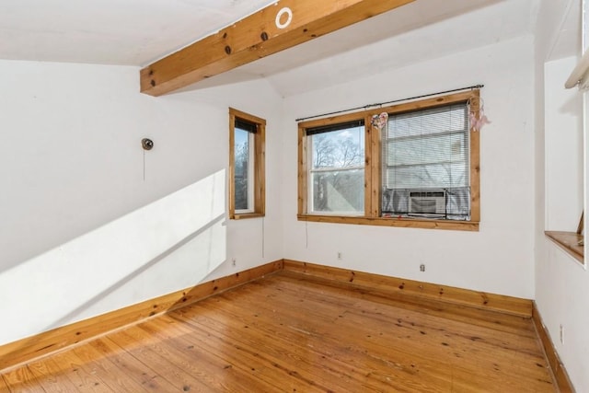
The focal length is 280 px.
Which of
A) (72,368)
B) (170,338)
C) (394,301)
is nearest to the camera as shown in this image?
(72,368)

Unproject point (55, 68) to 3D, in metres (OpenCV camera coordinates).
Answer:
(-1.89, -1.01, 2.22)

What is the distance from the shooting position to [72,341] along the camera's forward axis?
2.30 m

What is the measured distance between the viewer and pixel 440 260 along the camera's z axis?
3238 millimetres

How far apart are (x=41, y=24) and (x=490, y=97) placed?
148 inches

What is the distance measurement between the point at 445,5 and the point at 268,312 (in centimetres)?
336

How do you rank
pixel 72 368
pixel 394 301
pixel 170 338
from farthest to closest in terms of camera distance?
pixel 394 301, pixel 170 338, pixel 72 368

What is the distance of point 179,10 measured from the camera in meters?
1.69

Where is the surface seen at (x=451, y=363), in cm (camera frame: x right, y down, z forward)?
(112, 119, 202)

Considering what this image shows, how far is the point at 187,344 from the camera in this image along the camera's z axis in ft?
7.48

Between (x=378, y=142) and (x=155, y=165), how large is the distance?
268 cm

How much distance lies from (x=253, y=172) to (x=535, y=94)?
11.0ft

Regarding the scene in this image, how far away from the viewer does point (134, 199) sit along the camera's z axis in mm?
2703

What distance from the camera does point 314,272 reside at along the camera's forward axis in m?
4.23

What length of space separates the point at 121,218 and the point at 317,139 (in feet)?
9.38

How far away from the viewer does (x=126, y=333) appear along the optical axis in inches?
98.0

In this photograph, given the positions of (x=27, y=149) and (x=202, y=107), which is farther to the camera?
(x=202, y=107)

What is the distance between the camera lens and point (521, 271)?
282cm

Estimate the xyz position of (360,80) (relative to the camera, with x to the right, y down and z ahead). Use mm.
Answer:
(894, -1575, 3824)

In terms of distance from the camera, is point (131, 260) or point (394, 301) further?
point (394, 301)

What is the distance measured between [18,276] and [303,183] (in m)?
3.28

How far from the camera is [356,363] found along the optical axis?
2020mm

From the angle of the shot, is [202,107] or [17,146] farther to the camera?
[202,107]
